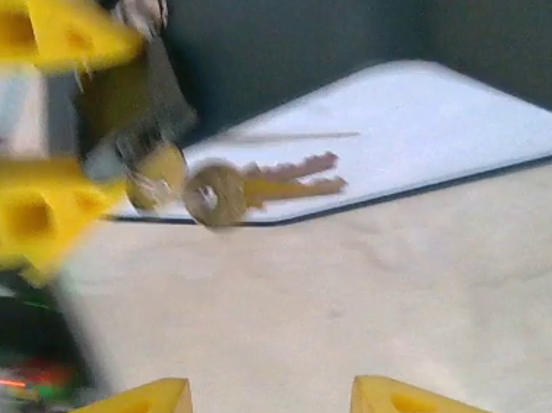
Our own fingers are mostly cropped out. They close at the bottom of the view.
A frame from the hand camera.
The sideways correction needed to align the end effector with the key @ 219,193 is eleven millimetres left.
Depth-wise, along the approach, the key @ 219,193 lies in front of the fingers by fifty-three millimetres.
The gripper, to aim squarely at the key @ 219,193, must move in the image up.
